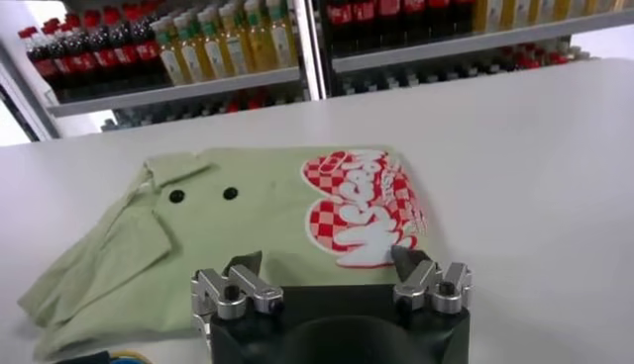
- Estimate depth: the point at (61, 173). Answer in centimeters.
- Roughly 47.8 centimeters from the viewpoint.
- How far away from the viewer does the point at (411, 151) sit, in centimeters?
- Somewhere near 37.4 centimeters.
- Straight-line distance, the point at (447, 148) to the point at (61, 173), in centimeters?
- Just about 53.3 centimeters.
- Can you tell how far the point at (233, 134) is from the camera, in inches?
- Its depth is about 19.4 inches.
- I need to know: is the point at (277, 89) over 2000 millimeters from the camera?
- nope
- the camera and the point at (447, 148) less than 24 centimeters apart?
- nope
